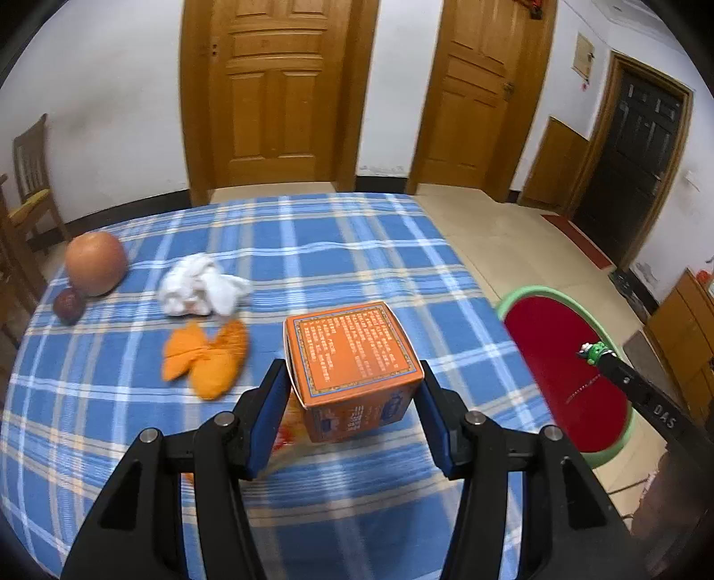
Query: I'd like the distance from the camera to the orange box @ (353, 353). No need to be exact.
Result: 10 cm
Query: Is the bin @ (567, 357) nearer to the point the photo was taken from than the crumpled white tissue @ (201, 286)?
Result: no
Query: Which sits in front relative to the camera, point (462, 454) or the blue plaid tablecloth @ (339, 250)?
Result: point (462, 454)
Query: If I'm looking through this camera, how far away is point (499, 293)? No need to be exact.
Result: 114 cm
Query: Tell me the distance from the viewpoint to point (336, 120). No need to be exact.
Result: 143 cm
